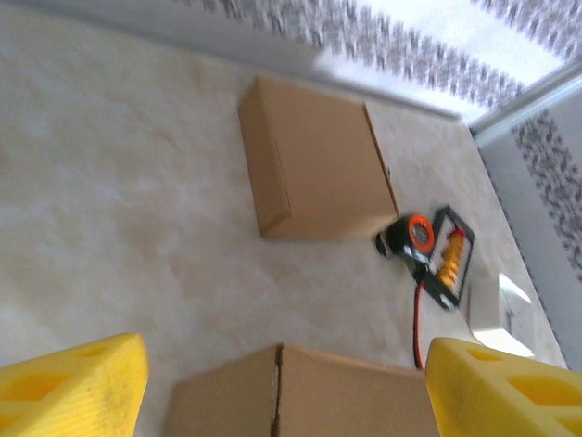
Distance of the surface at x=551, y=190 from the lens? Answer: About 26.1 inches from the camera.
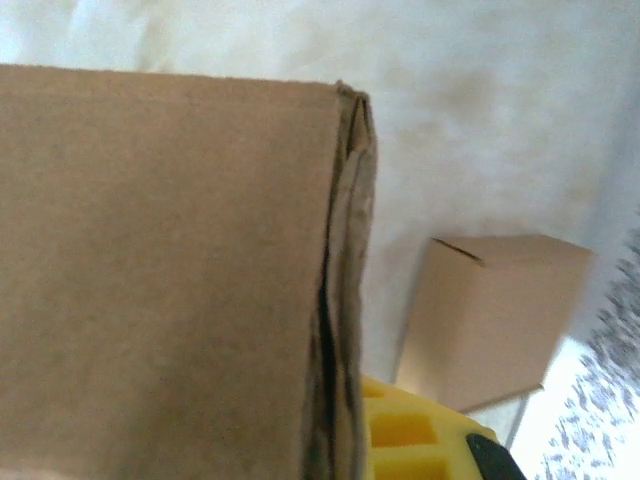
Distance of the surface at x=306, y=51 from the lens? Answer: About 9.0 inches from the camera.
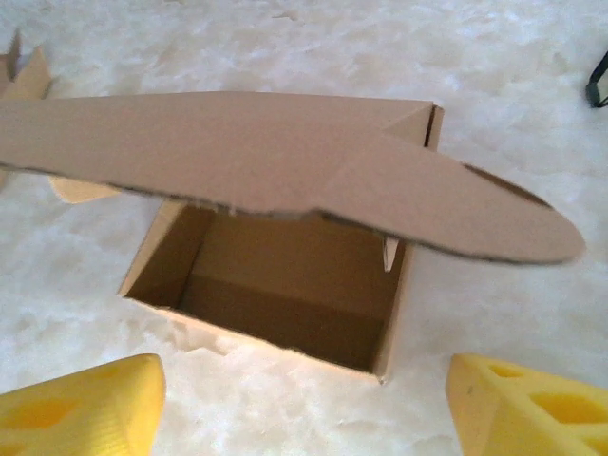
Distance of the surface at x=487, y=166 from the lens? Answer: About 9.7 inches from the camera.
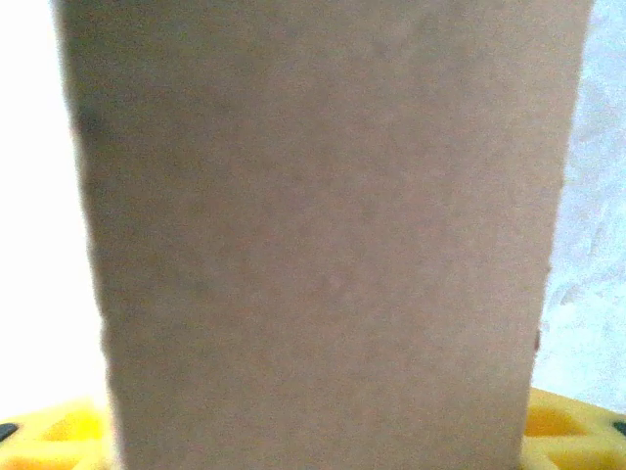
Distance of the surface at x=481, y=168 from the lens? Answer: About 1.6 inches from the camera.
